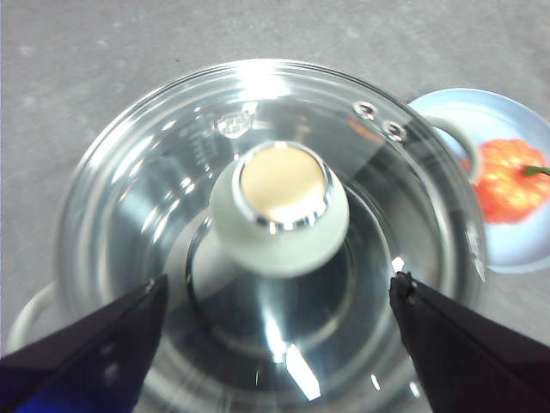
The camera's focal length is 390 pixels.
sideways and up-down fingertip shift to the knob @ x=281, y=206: 0 mm to the right / 12 mm up
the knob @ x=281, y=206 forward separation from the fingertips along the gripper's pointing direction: 46 mm
